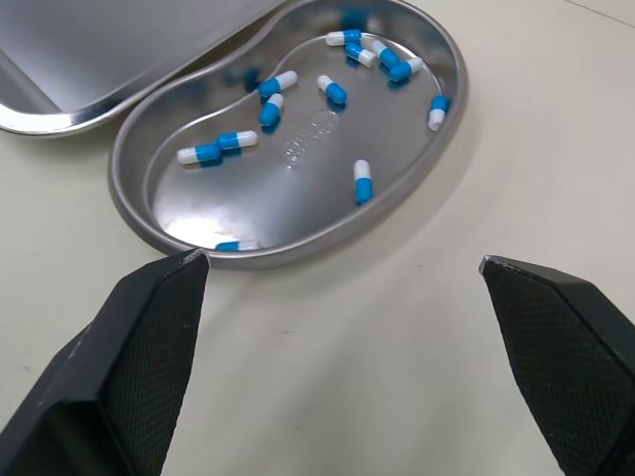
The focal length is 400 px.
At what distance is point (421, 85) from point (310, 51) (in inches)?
2.60

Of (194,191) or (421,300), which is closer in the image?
(421,300)

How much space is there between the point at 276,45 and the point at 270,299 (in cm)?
13.9

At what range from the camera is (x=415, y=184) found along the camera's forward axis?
17.3 centimetres

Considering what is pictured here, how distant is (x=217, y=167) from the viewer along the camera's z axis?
7.70 inches

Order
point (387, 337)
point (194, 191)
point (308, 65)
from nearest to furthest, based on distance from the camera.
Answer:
point (387, 337) < point (194, 191) < point (308, 65)

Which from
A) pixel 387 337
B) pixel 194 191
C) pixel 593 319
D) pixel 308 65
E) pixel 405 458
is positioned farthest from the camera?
pixel 308 65

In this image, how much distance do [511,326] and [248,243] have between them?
0.112 metres

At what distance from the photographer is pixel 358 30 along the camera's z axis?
0.748 ft

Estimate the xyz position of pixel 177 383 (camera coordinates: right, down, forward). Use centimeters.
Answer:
(-2.7, 2.9, 7.8)

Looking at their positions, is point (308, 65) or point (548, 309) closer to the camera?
point (548, 309)

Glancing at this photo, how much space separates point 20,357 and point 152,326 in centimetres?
13.3

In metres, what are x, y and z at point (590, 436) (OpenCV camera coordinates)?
(0.045, 0.032, 0.065)

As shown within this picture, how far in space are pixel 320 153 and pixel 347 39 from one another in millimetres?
74

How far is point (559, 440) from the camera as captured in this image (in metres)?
0.072

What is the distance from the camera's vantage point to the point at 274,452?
0.137 m

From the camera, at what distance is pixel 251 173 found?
0.197m

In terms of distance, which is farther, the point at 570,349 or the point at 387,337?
the point at 387,337

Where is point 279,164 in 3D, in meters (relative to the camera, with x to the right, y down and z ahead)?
(-0.019, -0.037, 0.199)

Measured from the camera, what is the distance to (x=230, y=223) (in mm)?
180

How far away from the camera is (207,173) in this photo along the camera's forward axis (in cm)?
19.5

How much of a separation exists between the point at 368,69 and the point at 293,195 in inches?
3.43

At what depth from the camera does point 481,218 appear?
7.11 inches
